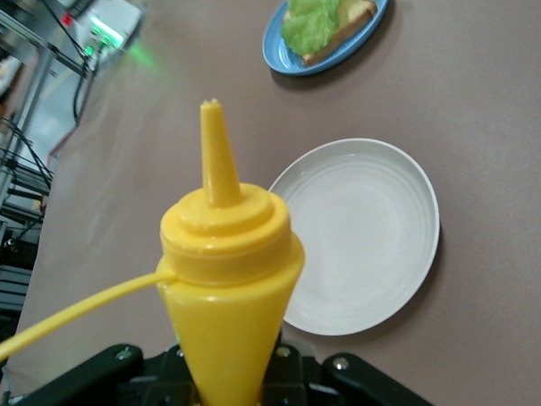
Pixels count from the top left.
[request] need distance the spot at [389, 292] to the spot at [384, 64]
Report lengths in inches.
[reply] Around 10.7 in
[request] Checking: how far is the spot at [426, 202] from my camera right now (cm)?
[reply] Around 30.1 cm
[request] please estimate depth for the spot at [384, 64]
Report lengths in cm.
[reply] Around 41.1 cm
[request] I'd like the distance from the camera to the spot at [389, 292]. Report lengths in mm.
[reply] Around 298 mm
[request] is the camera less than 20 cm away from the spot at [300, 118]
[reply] No
